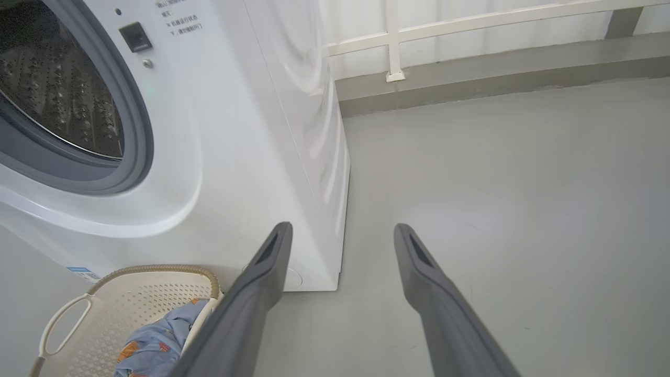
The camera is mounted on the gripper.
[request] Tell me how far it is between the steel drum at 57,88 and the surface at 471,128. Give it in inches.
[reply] 37.3
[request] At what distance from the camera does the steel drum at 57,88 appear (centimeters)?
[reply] 39.8
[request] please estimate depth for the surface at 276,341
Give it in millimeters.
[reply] 435
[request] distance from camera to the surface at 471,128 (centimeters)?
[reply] 78.0
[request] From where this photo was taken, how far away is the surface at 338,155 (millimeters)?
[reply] 558
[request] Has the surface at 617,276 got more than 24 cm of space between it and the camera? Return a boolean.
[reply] true
